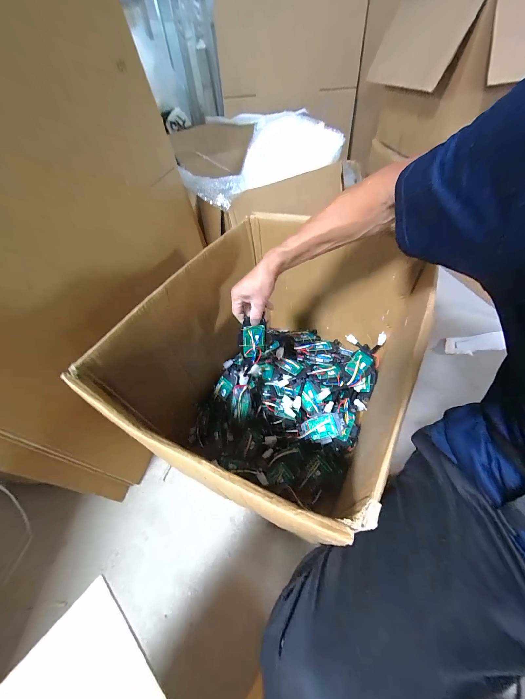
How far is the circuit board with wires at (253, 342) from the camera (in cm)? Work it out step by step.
Edges: (248, 316), (246, 360)
Actual size: about 10.1 cm
Apparent size = sqrt((248 - 246)^2 + (360 - 316)^2) = 44 px
Focal length: about 250 px
Depth = focal length * actual size / apparent size = 250 * 10.1 / 44 = 57.4 cm
